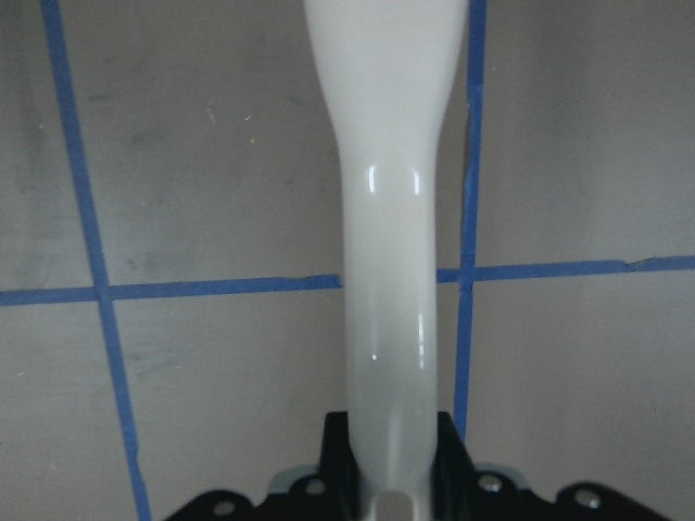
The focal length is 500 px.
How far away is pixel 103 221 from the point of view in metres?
0.311

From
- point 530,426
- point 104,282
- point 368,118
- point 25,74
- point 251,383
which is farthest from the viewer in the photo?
point 530,426

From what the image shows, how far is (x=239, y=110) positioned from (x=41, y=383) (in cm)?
23.1

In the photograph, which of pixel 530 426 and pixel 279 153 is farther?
pixel 530 426

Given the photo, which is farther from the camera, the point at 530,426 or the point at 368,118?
the point at 530,426

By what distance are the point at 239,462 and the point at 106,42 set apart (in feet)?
0.954

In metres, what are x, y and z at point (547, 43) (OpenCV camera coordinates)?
(0.115, -0.127, 0.292)

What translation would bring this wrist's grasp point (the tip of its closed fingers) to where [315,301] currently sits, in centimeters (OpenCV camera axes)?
(-3.5, -3.2, 17.5)

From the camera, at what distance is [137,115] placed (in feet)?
0.961

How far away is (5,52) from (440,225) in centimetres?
27.0

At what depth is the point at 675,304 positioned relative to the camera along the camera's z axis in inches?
13.79

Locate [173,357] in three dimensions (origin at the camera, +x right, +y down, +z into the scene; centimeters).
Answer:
(-11.9, 6.5, 34.2)

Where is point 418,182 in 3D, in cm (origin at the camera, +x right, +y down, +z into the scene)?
(1.7, -1.9, 12.3)

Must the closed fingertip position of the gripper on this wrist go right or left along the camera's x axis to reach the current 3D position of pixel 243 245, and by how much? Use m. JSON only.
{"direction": "left", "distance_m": 0.079}

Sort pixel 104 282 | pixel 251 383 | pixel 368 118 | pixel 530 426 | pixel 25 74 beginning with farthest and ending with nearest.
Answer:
1. pixel 530 426
2. pixel 251 383
3. pixel 104 282
4. pixel 25 74
5. pixel 368 118

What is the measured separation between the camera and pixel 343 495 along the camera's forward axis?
0.396 ft

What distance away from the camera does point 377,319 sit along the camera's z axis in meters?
0.125

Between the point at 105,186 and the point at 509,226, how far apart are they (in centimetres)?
25.3

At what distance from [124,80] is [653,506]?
1.629 ft

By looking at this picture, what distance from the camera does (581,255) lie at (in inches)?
13.19

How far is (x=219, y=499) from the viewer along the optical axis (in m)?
0.107

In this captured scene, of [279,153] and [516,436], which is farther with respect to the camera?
[516,436]

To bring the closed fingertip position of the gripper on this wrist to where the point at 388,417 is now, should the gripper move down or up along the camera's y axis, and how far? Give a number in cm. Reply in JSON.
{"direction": "up", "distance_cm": 1.9}

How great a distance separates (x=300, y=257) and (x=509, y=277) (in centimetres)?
14.0

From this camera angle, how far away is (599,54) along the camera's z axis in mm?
295

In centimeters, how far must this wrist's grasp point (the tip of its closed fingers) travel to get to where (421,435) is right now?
3.6

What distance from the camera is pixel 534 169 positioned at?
31.5cm
